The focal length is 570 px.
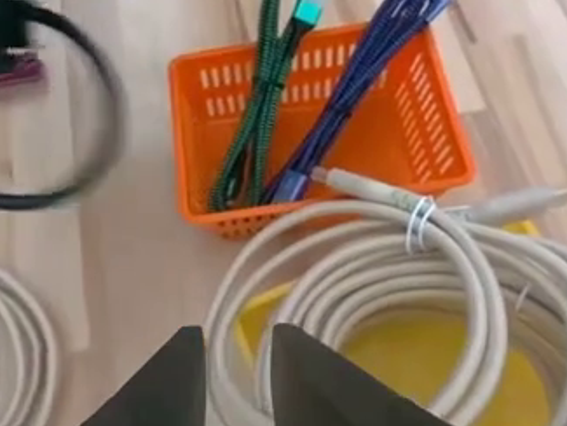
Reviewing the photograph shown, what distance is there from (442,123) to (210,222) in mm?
138

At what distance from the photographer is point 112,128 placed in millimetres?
392

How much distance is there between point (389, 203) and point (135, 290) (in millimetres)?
163

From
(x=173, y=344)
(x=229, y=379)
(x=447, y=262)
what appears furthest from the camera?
(x=447, y=262)

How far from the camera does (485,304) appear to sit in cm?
22.8

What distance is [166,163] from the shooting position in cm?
38.0

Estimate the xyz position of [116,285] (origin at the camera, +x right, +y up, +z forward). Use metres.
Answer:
(-0.105, -0.045, 0.343)

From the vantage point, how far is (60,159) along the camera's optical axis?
0.382 metres

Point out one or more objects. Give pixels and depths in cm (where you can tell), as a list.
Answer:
- yellow basket (428,377)
- orange basket (388,135): 38.2 cm
- white coiled cable (417,283)

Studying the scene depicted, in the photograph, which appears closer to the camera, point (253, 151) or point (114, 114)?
point (253, 151)

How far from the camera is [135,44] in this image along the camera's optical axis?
424 millimetres

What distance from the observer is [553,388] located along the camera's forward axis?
25.0 centimetres

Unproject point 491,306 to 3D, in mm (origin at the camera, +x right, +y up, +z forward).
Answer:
(77, -36, 227)

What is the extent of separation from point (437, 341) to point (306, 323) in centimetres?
10.2

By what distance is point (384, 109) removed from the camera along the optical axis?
0.390 meters

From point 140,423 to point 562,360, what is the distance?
221mm

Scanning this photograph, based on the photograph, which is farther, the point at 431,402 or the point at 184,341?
the point at 431,402

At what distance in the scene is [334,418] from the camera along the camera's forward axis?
76 millimetres
